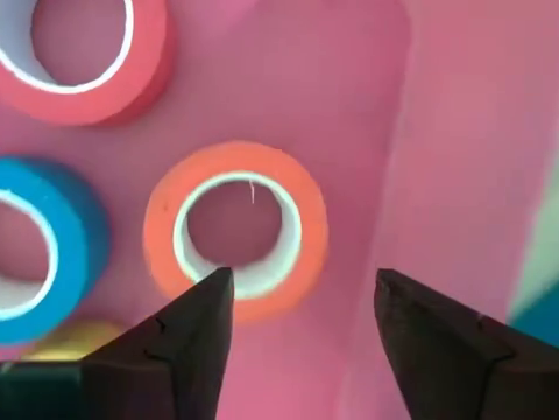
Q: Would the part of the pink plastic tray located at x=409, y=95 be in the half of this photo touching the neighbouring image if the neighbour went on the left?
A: no
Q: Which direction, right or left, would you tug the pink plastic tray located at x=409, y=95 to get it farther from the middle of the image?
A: right
